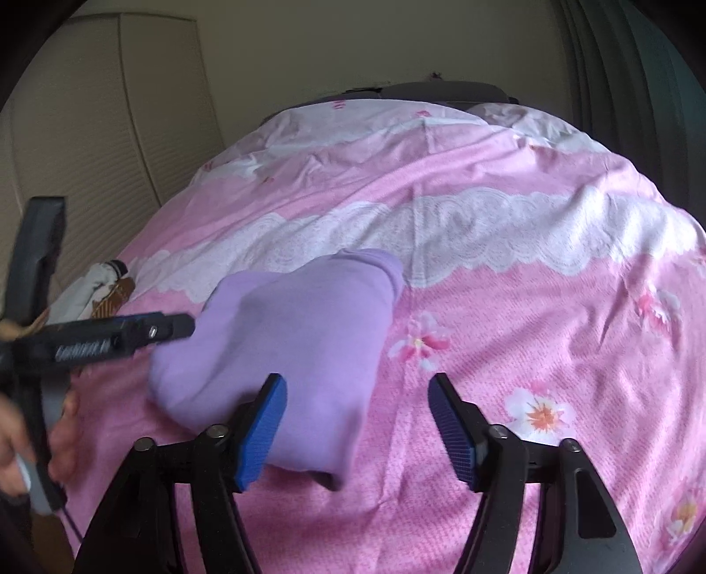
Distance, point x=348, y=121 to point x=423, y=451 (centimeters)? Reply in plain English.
That's roughly 69cm.
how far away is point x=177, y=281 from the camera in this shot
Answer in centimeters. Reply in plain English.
Around 34cm.
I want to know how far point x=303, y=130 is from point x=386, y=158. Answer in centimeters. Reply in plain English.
~33cm
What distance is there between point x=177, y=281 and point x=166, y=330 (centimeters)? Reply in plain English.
My estimate is 25cm.
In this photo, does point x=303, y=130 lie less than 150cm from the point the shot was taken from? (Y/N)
Y
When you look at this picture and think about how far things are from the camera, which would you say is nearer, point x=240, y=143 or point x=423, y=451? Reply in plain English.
Point x=423, y=451 is closest.
